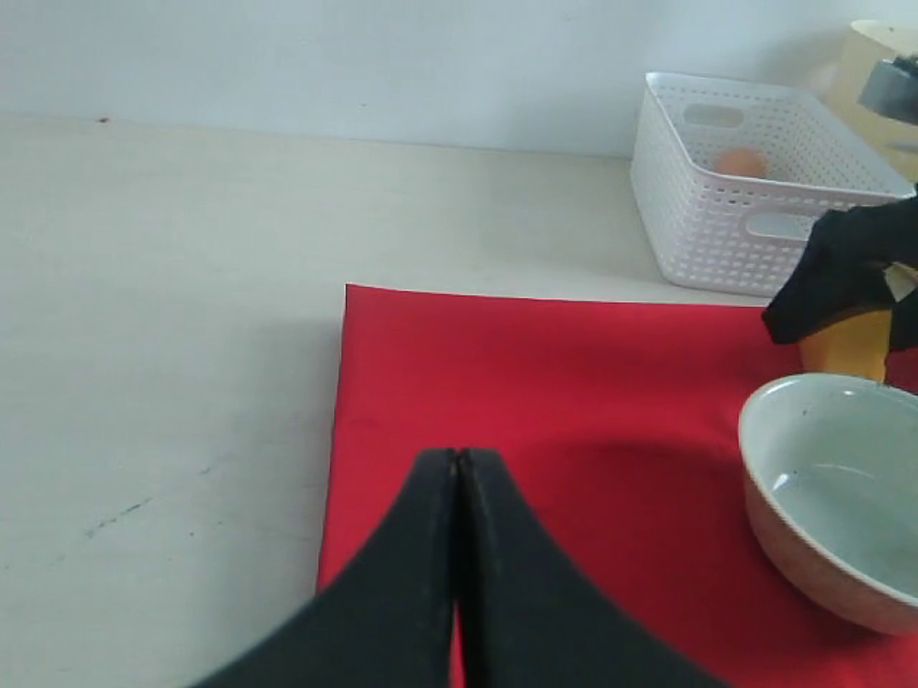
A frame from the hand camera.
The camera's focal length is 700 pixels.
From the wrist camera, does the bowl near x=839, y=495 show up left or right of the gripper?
Right
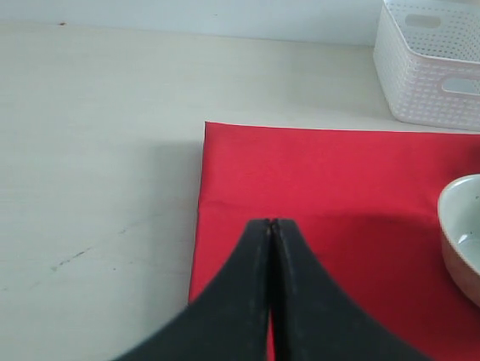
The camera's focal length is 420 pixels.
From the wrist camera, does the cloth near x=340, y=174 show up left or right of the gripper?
Right
